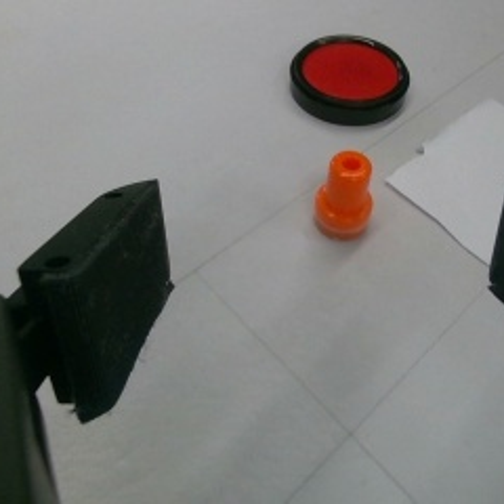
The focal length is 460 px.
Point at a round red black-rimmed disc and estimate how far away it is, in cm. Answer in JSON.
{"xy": [347, 70], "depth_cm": 25.9}
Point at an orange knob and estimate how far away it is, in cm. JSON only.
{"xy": [345, 204], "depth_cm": 19.2}
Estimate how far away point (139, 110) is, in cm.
24.6
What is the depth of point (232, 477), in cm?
14.8
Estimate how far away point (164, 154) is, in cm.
22.8
